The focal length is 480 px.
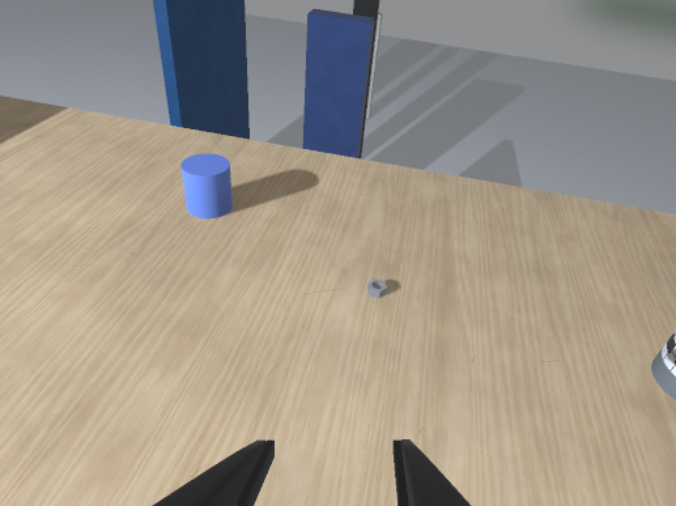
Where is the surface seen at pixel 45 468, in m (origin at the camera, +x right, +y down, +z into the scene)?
(-0.143, 0.106, 0.243)

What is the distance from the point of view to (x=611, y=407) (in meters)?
0.293

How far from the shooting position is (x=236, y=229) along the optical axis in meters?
0.410

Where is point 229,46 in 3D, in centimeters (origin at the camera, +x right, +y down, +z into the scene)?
(-41.1, -78.6, 183.0)

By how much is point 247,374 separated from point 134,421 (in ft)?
0.213

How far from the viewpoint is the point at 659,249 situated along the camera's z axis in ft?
1.433

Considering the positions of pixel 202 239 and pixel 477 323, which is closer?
pixel 477 323

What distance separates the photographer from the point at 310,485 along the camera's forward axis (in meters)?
0.244

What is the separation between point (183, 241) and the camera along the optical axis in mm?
392

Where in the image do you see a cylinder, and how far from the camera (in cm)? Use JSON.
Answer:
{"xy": [207, 186], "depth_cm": 39.9}

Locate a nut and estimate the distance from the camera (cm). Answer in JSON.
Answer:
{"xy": [378, 290], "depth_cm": 35.2}

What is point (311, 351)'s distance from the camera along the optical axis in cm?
31.2

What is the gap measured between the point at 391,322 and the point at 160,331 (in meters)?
0.154

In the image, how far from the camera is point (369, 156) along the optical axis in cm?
246.1

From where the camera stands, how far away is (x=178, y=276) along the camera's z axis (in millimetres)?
358

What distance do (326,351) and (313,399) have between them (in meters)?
0.037

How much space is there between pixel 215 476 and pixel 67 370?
246mm
